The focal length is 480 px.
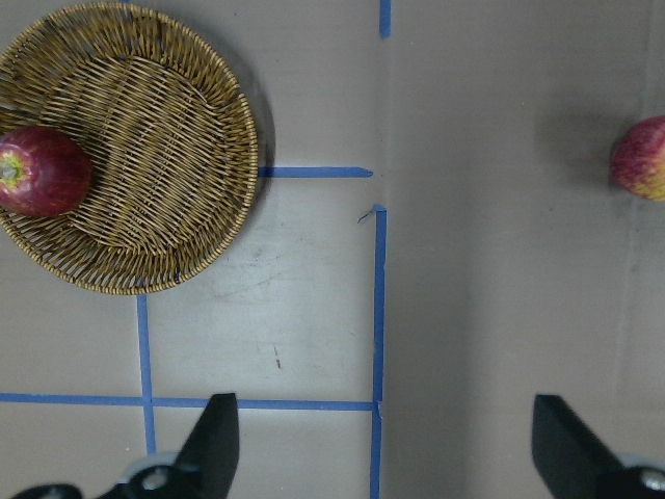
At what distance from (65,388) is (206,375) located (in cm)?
14.8

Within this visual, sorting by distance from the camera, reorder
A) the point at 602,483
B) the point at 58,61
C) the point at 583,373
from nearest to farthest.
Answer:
the point at 602,483 → the point at 58,61 → the point at 583,373

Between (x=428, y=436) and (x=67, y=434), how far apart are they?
1.236ft

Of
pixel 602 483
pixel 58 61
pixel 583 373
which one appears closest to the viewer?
pixel 602 483

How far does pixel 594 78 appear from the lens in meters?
0.433

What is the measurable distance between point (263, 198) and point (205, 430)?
34.9cm

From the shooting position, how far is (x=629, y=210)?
0.450 metres

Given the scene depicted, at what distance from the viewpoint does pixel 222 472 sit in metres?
0.131

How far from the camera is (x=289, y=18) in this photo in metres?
0.432

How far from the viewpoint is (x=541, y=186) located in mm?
449

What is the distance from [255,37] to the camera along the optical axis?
0.436m

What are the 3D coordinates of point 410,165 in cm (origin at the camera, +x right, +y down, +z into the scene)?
(6.9, -7.7, 44.9)

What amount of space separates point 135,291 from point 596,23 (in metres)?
0.476

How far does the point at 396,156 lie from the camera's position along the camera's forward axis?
17.64 inches

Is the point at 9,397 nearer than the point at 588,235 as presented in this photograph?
No

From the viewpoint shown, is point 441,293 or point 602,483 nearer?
point 602,483

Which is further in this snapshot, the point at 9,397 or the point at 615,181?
the point at 9,397

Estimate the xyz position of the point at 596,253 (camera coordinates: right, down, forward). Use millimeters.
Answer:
(247, 4, 457)

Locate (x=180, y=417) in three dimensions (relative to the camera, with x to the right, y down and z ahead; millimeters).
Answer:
(-162, 174, 495)

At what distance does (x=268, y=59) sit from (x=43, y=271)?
30.3 cm

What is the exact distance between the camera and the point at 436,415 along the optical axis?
0.486 meters

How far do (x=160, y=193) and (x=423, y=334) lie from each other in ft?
0.942

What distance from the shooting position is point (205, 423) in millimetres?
128
